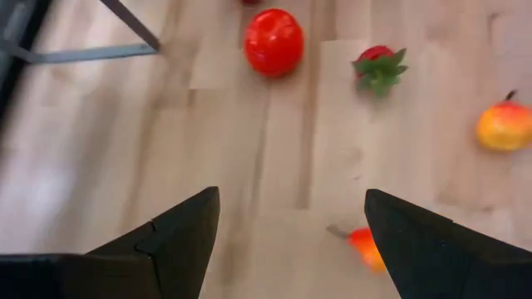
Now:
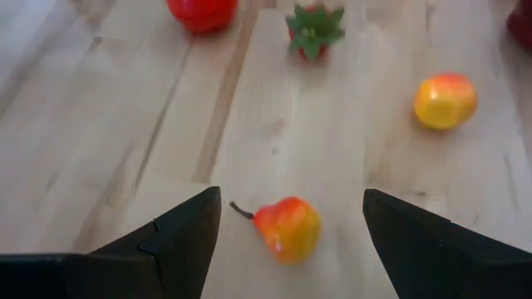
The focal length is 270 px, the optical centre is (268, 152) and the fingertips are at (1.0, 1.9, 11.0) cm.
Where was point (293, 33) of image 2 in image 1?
[359, 74]
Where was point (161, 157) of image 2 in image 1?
[268, 189]
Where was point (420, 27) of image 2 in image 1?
[481, 39]
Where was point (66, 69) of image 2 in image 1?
[175, 120]
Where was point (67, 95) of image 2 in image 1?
[184, 143]
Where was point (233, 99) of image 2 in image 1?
[314, 133]
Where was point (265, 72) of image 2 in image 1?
[337, 106]
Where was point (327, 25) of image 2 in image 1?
[391, 66]
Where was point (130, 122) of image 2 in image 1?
[236, 161]
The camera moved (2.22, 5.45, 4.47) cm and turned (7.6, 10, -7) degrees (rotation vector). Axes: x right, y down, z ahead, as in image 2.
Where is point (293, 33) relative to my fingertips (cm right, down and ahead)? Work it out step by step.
Same point in image 1: (359, 74)
Lens distortion: small
Without the rotation = (359, 74) rotated by (-7.6, -10, 7) degrees = (313, 122)
Disparity in y = 122 − 33 = 89 px
Pixels from centre = 122 − 152 = -30 px
Depth = (focal length × move down − pixels from centre × move ahead) / disparity = (270 × 5.45 − (-30) × 4.47) / 89 = (1471.5 − (-134.1)) / 89 = 1605.6 / 89 = 18.0 cm
Right of the camera = (x − centre x) × depth / focal length = (293 − 268) × 18.0 / 270 = 1.7 cm
Down from the camera = (y − centre y) × depth / focal length = (33 − 152) × 18.0 / 270 = -7.9 cm
From the fingertips = (right, down, depth) − fingertips = (1.7, -7.9, 18.0) − (1.0, 1.9, 11.0) = (0.7, -9.8, 7.0) cm
If I closed now, would that point be between the fingertips? no
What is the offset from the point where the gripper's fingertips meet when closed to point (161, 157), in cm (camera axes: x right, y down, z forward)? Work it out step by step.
Same point in image 1: (268, 189)
Lens distortion: small
Without the rotation = (268, 189) rotated by (-7.6, -10, 7) degrees = (213, 224)
Disparity in y = 224 − 157 = 67 px
Pixels from centre = 224 − 152 = 72 px
Depth = (focal length × move down − pixels from centre × move ahead) / disparity = (270 × 5.45 − 72 × 4.47) / 67 = (1471.5 − 321.84) / 67 = 1149.66 / 67 = 17.2 cm
Right of the camera = (x − centre x) × depth / focal length = (161 − 268) × 17.2 / 270 = -6.8 cm
Down from the camera = (y − centre y) × depth / focal length = (157 − 152) × 17.2 / 270 = 0.3 cm
From the fingertips = (right, down, depth) − fingertips = (-6.8, 0.3, 17.2) − (1.0, 1.9, 11.0) = (-7.8, -1.6, 6.2) cm
If I closed now, would that point be between the fingertips? no
